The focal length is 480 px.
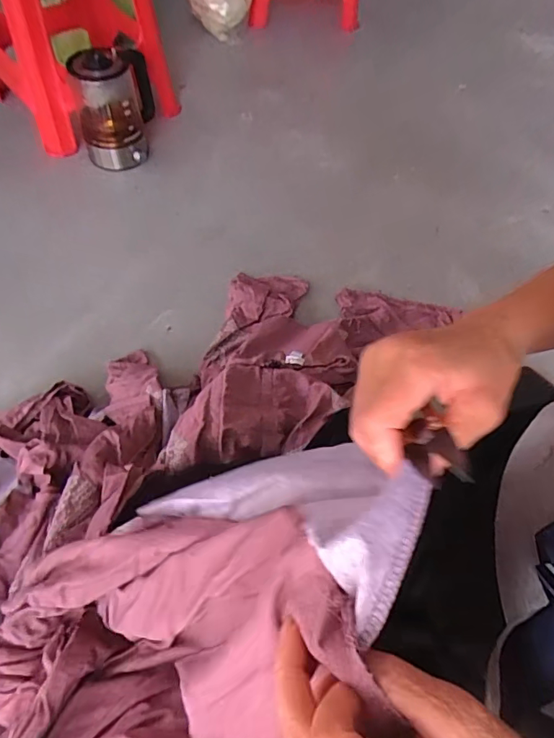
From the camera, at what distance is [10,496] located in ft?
1.928

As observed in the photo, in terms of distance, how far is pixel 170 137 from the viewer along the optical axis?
109.1 centimetres

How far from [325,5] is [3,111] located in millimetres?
878

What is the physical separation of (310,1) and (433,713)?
1.572 metres

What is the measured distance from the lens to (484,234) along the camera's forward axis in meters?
1.037

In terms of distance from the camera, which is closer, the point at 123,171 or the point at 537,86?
the point at 123,171

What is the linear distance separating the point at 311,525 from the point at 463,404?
0.323 feet

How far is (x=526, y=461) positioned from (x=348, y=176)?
3.107 feet

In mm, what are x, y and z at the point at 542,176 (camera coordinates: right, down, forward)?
(613, -446, 1113)

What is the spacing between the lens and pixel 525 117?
1.200m

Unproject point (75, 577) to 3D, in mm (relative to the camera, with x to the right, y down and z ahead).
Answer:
(-149, 155, 356)

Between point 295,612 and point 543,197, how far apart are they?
116.1 centimetres

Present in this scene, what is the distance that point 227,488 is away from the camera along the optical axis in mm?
340

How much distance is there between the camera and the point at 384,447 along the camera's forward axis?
0.232 meters

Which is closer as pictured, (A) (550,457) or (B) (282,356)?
(A) (550,457)

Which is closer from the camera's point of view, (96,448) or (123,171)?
(96,448)

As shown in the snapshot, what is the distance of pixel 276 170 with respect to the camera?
1111 mm

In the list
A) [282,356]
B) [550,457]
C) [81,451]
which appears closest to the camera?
[550,457]

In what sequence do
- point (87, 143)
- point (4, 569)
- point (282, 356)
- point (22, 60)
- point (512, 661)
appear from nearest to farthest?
point (512, 661) < point (4, 569) < point (282, 356) < point (22, 60) < point (87, 143)

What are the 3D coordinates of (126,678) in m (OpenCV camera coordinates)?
(-0.115, 0.237, 0.369)

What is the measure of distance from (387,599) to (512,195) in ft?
3.623

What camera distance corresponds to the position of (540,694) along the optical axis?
0.218 m

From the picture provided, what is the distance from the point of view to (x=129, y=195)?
1.059m
